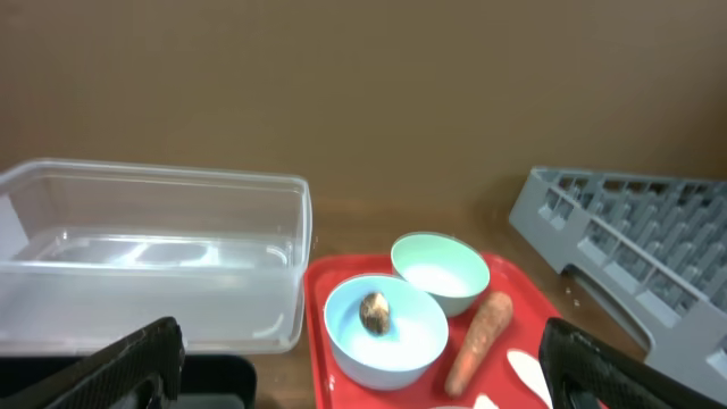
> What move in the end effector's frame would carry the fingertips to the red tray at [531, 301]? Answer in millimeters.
right by 213mm, down by 243mm, forward by 296mm
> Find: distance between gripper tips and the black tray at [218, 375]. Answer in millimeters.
about 261mm
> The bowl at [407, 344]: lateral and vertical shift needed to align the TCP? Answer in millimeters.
right by 44mm, down by 222mm
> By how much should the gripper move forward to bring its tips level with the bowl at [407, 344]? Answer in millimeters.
about 205mm
